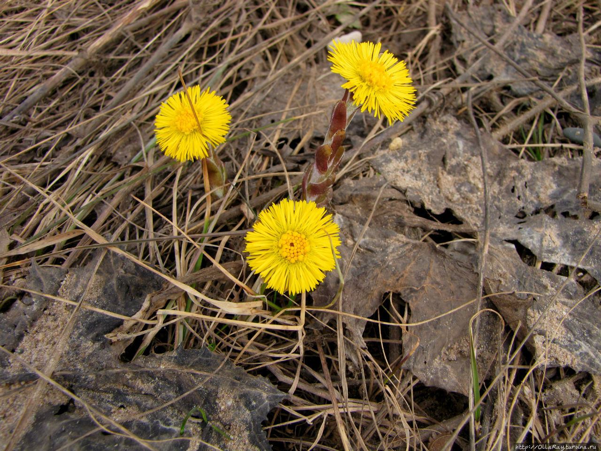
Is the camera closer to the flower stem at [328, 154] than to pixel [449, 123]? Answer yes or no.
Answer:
yes
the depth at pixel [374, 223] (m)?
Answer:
It's about 0.133 meters away.
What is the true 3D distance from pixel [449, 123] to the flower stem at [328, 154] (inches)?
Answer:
The distance is about 2.6 inches.
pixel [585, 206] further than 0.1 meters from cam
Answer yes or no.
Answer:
yes
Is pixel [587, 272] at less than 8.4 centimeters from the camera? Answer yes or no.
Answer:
no
